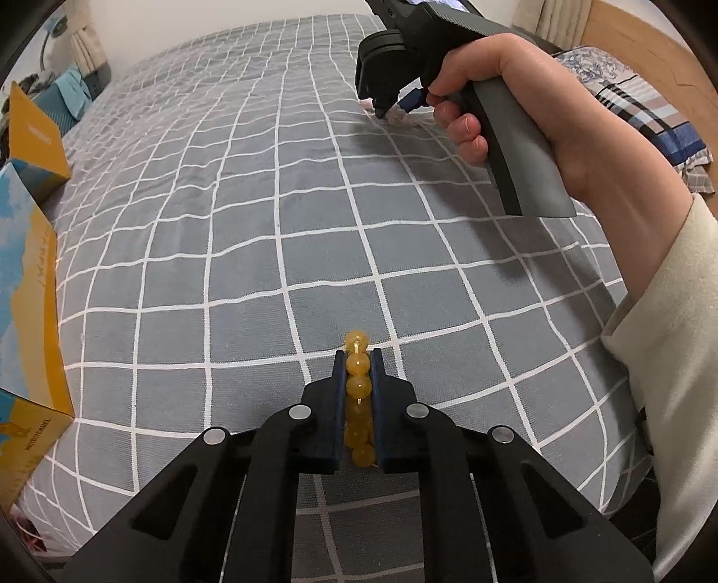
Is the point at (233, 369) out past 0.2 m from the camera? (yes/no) no
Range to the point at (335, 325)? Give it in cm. 13.3 cm
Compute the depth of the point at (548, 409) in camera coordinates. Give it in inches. 4.3 in
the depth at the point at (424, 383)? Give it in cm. 12.0 cm
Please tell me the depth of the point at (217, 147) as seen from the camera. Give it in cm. 21.4 cm
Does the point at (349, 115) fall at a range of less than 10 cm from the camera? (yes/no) no
